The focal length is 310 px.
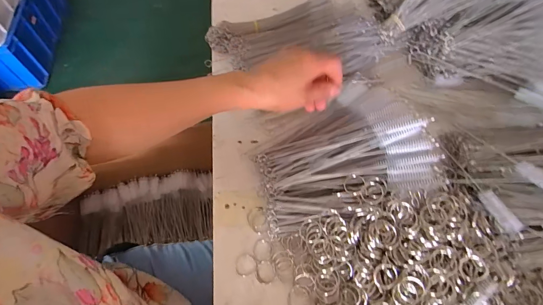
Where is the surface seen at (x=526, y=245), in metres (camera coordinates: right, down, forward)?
(0.272, 0.100, 0.335)

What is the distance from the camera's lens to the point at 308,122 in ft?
1.447

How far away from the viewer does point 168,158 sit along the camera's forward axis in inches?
34.36

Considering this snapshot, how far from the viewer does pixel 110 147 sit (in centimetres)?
35.6

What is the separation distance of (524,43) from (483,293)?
0.318 metres

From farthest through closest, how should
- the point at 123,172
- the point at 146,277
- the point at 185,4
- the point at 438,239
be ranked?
the point at 185,4 > the point at 123,172 > the point at 146,277 > the point at 438,239

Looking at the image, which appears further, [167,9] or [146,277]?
[167,9]

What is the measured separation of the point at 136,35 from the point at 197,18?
1.075ft

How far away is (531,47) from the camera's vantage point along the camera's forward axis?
0.403m

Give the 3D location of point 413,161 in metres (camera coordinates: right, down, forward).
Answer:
(0.167, 0.011, 0.367)

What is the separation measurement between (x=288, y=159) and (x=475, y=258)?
0.222 metres

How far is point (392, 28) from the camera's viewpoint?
44.1 cm

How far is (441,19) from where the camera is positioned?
17.41 inches

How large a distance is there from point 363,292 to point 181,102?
285 millimetres

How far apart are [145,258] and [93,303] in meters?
0.253

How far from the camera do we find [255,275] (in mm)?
360

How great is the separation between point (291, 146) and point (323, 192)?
0.070 metres

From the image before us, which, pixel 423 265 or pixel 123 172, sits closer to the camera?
pixel 423 265

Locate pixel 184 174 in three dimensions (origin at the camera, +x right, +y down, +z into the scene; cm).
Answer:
(-26.1, 6.8, 94.3)

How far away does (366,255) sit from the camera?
1.117ft

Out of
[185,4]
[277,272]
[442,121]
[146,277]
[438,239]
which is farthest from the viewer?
[185,4]

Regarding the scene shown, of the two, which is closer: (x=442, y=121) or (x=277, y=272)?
(x=277, y=272)

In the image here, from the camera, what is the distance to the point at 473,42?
1.381 feet
